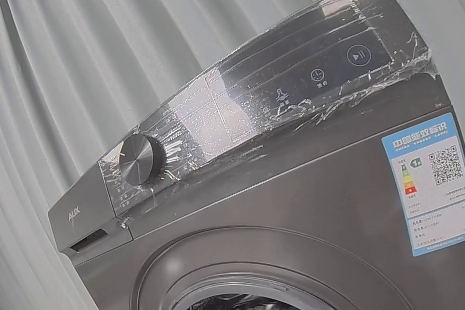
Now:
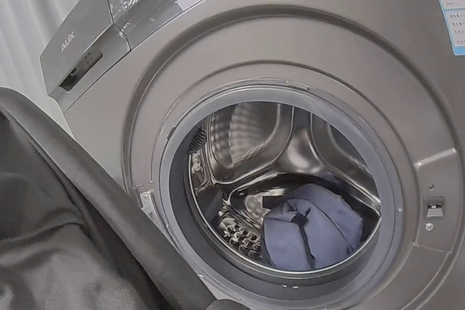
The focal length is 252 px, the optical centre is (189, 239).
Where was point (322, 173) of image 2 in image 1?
hidden
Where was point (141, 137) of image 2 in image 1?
[148, 301]
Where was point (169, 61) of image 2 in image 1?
[167, 252]
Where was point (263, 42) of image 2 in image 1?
[246, 249]
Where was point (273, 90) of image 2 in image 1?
[257, 287]
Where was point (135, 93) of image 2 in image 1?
[140, 271]
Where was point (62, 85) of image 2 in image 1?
[72, 247]
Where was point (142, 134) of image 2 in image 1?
[149, 299]
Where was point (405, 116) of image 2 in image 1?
[369, 302]
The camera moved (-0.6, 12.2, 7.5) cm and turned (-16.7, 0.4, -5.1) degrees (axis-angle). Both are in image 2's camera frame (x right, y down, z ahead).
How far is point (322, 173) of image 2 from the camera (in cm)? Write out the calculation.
In image 1: hidden, so can't triangulate
Depth ≈ 48.6 cm
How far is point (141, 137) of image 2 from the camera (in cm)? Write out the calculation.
In image 1: (148, 301)
Lens distortion: too large to triangulate
Depth ≈ 34.6 cm
